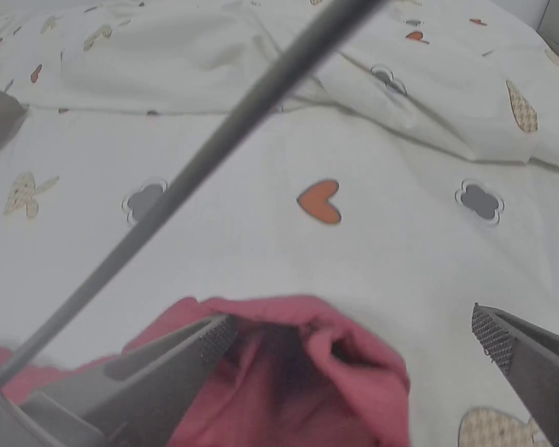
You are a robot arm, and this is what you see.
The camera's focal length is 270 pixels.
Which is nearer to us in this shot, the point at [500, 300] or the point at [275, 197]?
The point at [500, 300].
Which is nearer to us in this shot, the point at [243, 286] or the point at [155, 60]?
The point at [243, 286].
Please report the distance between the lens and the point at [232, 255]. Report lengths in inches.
7.4 in.
